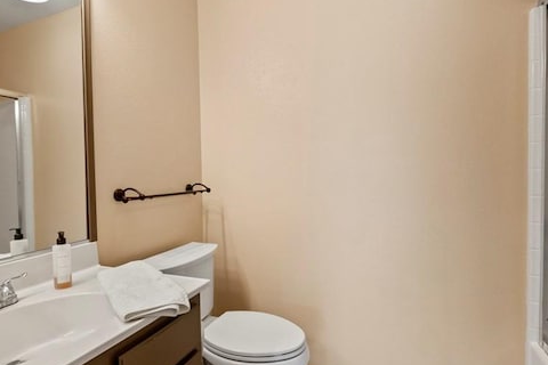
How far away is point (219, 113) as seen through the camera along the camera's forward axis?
194cm

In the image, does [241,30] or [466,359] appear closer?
[466,359]

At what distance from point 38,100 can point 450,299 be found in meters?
1.91

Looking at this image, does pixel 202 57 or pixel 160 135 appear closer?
pixel 160 135

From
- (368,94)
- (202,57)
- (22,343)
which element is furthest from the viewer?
(202,57)

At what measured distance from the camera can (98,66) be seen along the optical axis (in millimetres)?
1344

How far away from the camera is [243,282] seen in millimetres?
1928

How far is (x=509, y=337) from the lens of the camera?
1.47 m

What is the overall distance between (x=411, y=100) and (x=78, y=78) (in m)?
1.45

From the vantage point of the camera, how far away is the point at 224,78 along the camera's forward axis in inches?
75.5

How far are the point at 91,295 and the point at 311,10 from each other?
1634 millimetres

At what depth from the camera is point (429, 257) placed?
1.56 m

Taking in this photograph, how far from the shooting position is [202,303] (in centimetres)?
156

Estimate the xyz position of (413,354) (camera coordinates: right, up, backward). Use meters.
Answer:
(0.69, -0.84, -1.61)

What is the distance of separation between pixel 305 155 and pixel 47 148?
1.16 m

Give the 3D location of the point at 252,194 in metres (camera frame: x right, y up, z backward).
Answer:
(-0.13, -0.07, -1.88)

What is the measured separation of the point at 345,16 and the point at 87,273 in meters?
1.65

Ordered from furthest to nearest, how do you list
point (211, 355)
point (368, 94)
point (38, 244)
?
point (368, 94)
point (211, 355)
point (38, 244)

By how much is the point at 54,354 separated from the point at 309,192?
1.31 metres

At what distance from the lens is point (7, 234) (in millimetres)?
1025

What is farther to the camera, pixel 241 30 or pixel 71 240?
pixel 241 30

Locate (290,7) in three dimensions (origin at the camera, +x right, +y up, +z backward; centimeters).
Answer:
(9, 94, -175)

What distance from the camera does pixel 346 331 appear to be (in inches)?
67.9
